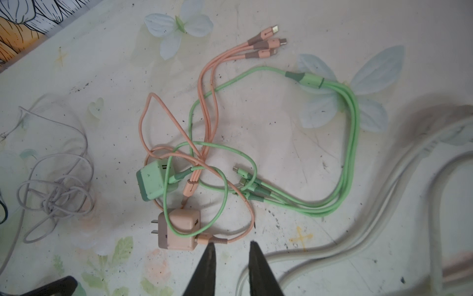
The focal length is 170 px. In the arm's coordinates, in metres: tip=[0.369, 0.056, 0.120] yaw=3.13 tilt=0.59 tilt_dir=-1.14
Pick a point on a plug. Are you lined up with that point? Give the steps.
Plug: at (150, 176)
Where the gripper would land: (258, 204)
Error right in the picture ≈ -0.132 m
Error up in the picture ≈ 0.031 m
Picture right, in the arm's axes = (cos(yaw), sin(yaw)) = (cos(3.13), sin(3.13)) = (-1.000, 0.012)
Picture up, in the arm's axes = (-sin(yaw), cos(yaw)) = (-0.012, -1.000)
Move = error right × picture right + error up × picture up = -0.132 × (-1.000, 0.012) + 0.031 × (-0.012, -1.000) = (0.132, -0.033) m
Target = tip + move = (0.369, 0.056) + (0.132, -0.033) = (0.501, 0.023) m
Length of the move = √(0.132² + (-0.033)²) = 0.136 m
Lined up (within 0.02 m)? 0.136 ≥ 0.02, so no
